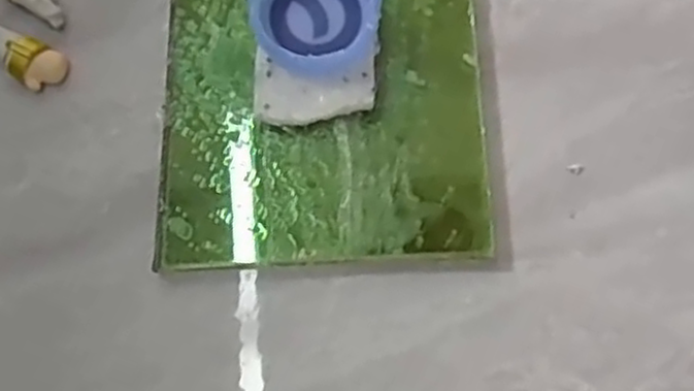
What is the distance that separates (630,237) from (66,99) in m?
0.124

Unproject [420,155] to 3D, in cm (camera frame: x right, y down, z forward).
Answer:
(1.5, -0.8, 15.7)

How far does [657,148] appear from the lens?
0.525ft

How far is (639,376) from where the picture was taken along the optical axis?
0.493ft

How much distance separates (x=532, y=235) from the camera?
157mm

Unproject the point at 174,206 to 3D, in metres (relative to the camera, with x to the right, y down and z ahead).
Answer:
(-0.036, 0.002, 0.157)

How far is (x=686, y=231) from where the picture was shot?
15.6cm

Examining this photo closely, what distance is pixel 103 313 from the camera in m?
0.157

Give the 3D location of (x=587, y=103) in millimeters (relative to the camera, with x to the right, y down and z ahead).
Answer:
(52, -20, 163)

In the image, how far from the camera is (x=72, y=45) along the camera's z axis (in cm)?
16.9

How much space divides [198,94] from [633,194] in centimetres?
9.4

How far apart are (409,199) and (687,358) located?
64mm

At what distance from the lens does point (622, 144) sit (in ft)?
0.527

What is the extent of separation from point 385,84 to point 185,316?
6.4 centimetres

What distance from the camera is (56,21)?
0.168m

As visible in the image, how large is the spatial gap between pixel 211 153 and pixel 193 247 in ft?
0.067

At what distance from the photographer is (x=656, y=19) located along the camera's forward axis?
0.546ft
